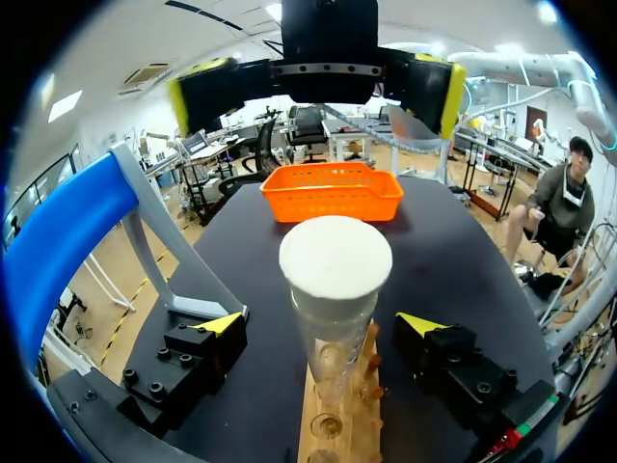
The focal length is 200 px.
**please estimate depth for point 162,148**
It's 246.0 centimeters away.

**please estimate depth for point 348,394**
It's 16.8 centimeters away.

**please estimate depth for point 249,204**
It's 55.1 centimeters away.

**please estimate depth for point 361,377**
It's 18.2 centimeters away.

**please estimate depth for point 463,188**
It's 198.6 centimeters away.

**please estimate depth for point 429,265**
It's 31.5 centimeters away.

